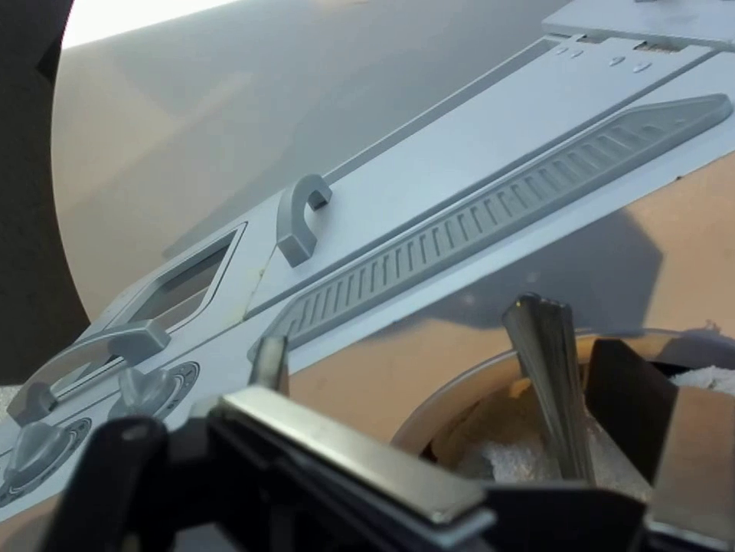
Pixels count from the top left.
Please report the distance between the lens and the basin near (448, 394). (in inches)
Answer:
Close to 7.7 in.
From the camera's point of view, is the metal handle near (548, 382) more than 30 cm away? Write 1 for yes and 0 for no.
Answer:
0
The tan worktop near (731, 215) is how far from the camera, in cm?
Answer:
Close to 16.8 cm.
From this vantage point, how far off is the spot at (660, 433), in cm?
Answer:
Looks like 13.4 cm.
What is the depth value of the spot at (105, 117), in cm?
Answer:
About 60.5 cm from the camera.
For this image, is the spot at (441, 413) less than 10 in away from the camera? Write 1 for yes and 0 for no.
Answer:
1
